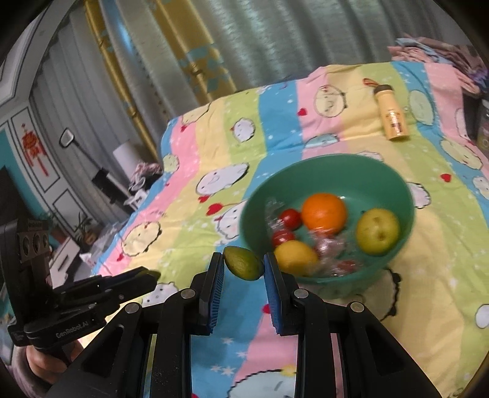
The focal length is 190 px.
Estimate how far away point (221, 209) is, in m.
0.406
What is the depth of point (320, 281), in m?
0.124
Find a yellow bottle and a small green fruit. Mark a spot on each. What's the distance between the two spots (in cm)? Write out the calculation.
Yellow bottle: at (394, 123), depth ≈ 29.9 cm
Small green fruit: at (241, 261), depth ≈ 11.7 cm
Gap across the image ≈ 42.6 cm
Depth gap = 29.9 - 11.7 = 18.2 cm
Total distance = sqrt(gap across the image^2 + depth gap^2) = sqrt(42.6^2 + 18.2^2) = 46.3 cm
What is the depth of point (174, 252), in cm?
35.1
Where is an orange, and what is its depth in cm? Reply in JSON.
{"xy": [323, 210], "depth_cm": 21.9}
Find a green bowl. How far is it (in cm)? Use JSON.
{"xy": [365, 183], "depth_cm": 22.4}
